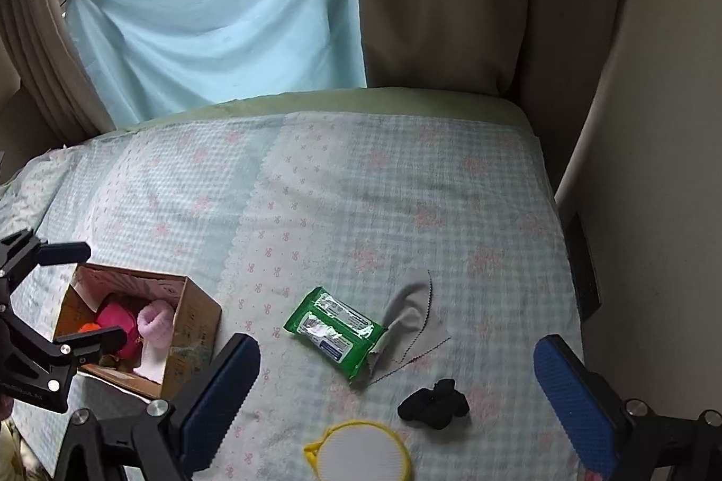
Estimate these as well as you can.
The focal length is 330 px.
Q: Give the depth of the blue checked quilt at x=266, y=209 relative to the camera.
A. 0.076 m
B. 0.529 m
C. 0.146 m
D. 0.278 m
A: B
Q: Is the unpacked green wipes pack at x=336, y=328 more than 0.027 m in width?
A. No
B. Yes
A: B
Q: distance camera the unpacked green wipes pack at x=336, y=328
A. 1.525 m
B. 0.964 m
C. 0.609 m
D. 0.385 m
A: D
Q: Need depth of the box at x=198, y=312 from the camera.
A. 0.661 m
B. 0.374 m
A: B
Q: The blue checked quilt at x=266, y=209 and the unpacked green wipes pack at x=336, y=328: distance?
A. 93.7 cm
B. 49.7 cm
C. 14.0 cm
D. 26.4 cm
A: D
